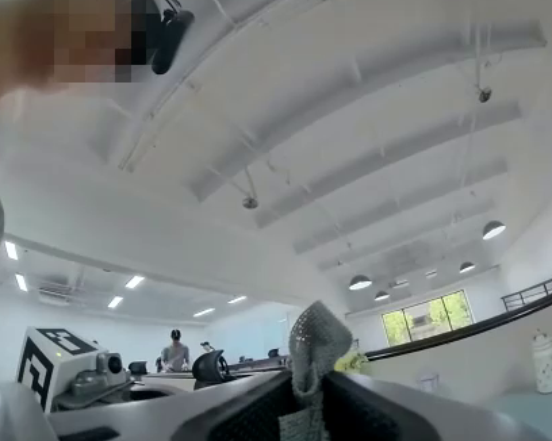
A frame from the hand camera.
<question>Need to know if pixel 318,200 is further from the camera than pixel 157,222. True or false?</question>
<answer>True.</answer>
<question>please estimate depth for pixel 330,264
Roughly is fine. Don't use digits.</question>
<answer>Five hundred forty-five centimetres.</answer>
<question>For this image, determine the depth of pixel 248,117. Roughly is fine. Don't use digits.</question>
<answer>Two hundred forty-seven centimetres.</answer>
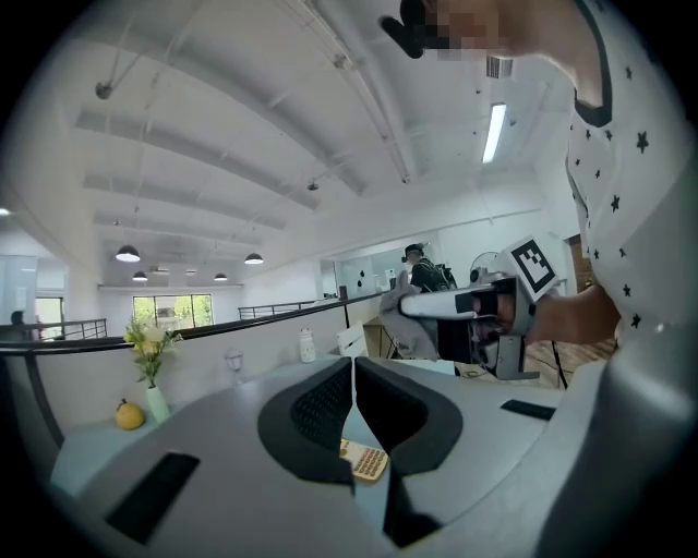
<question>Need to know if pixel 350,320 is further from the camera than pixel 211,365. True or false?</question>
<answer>True.</answer>
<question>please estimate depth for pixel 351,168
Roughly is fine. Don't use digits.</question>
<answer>Three hundred ten centimetres.</answer>
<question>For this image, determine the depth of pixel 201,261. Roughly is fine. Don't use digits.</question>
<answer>Four hundred sixty-five centimetres.</answer>
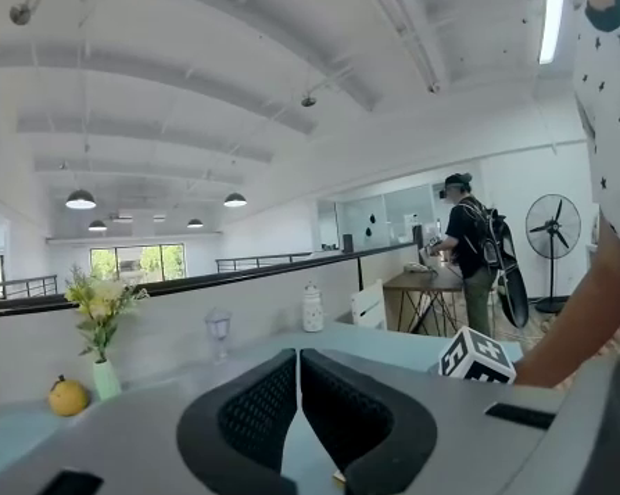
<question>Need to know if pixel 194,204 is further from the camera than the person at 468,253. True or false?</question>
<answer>True.</answer>
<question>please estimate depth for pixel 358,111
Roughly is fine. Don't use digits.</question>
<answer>Three hundred fifty-seven centimetres.</answer>
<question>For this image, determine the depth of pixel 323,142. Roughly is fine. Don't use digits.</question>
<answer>Four hundred twenty-nine centimetres.</answer>
